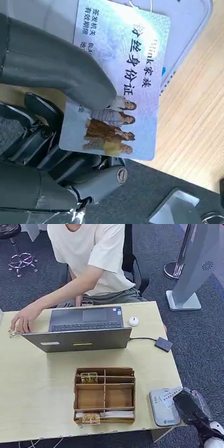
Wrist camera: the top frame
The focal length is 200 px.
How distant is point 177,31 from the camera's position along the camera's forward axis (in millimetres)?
187

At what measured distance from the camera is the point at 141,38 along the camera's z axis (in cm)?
14.8

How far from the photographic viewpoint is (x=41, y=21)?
0.508 feet

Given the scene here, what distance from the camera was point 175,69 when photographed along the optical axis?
0.206m
